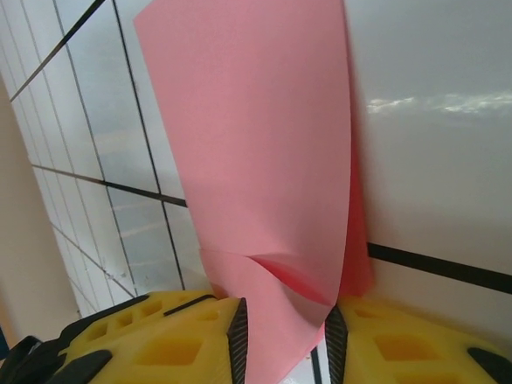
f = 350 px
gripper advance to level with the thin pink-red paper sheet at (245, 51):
4.0 cm.
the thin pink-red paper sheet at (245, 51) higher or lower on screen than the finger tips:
Higher.
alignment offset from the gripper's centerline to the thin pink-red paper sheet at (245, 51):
Left by 1.2 cm and up by 6.3 cm.
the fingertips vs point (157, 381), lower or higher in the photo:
Higher.
